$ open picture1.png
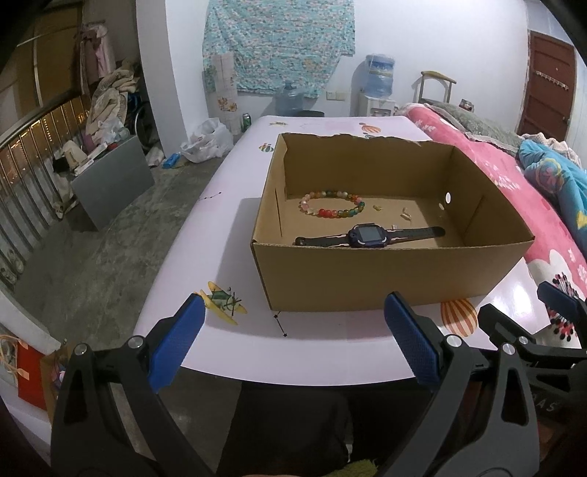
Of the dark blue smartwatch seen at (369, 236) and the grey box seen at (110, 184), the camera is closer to the dark blue smartwatch.
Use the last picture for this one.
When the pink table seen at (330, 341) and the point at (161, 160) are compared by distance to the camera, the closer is the pink table seen at (330, 341).
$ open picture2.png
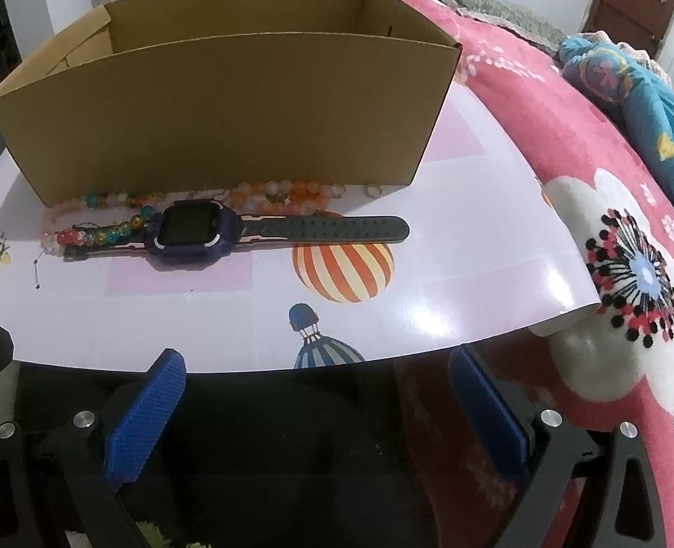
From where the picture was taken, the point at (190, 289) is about 0.173 m away.
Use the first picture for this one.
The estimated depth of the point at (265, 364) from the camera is 0.197 m.
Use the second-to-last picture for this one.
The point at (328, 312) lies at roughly 0.236 m from the camera.
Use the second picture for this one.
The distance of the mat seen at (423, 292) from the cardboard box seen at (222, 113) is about 0.156 m.
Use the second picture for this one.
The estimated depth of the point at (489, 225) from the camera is 0.216 m.
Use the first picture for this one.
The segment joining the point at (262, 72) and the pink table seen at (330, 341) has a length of 2.125 m.
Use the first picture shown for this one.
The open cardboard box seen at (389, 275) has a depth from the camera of 0.178 m.
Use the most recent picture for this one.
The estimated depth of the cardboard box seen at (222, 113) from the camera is 0.157 m.
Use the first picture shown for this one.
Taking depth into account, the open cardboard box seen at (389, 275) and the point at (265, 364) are 0.146 m apart.
